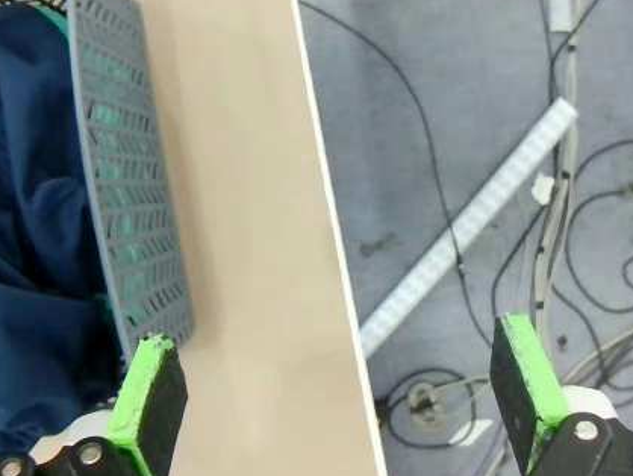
<question>At what distance from the camera does point <82, 310> appear in centimeters?</question>
<answer>That's 28.9cm.</answer>
<question>Give me the depth of the bench at pixel <246, 141>. Answer in centimeters.</question>
<answer>39.2cm.</answer>
<question>Tell me if point <81, 267> is beyond 40cm from the camera. Answer yes or no.</question>
<answer>No.</answer>
<question>Does point <2, 279> sit beyond the 60cm mark from the camera? Answer yes or no.</question>
<answer>No.</answer>
